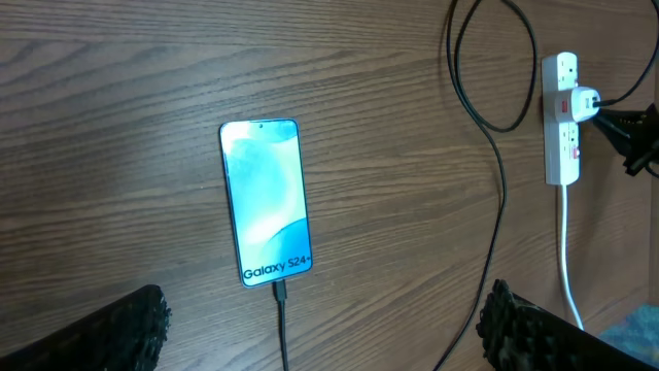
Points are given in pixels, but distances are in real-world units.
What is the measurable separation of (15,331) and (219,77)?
0.25 m

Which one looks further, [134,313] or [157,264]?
[157,264]

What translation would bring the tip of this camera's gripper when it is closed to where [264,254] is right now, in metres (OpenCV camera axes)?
(-0.064, 0.032, 0.232)

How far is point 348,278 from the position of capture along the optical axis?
386mm

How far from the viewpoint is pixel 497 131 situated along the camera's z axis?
0.48 meters

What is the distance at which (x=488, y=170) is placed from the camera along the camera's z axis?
484mm

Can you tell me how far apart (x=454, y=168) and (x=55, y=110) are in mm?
428

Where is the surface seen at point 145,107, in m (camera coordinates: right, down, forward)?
(-0.154, -0.066, 0.278)

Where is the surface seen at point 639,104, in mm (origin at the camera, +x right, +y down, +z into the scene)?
(640, -169, 685)

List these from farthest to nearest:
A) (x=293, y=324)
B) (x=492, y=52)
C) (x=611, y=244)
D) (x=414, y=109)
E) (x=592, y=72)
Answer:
(x=611, y=244)
(x=592, y=72)
(x=492, y=52)
(x=414, y=109)
(x=293, y=324)

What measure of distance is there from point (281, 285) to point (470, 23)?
41.1 cm

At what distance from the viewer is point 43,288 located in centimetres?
25.6

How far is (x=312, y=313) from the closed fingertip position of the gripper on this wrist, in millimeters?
293

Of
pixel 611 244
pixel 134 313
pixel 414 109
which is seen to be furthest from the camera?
pixel 611 244

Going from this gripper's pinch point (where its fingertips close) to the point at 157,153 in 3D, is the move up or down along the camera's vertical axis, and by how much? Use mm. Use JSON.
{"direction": "up", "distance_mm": 62}

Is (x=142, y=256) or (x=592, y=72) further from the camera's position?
(x=592, y=72)

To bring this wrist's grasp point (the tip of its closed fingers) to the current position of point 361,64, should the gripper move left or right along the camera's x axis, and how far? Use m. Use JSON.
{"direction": "right", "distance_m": 0.036}

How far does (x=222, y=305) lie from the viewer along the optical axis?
12.63 inches

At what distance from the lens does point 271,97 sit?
1.071ft

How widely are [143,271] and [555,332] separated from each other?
304 mm

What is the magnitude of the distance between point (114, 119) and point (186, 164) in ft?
0.21

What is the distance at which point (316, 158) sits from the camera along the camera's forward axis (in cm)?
35.4

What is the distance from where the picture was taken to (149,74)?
10.91 inches

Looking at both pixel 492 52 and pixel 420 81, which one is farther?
pixel 492 52

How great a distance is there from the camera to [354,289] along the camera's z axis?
0.39 m

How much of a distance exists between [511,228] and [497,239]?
0.04 metres

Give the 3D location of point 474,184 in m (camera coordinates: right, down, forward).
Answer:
(0.203, -0.002, 0.471)
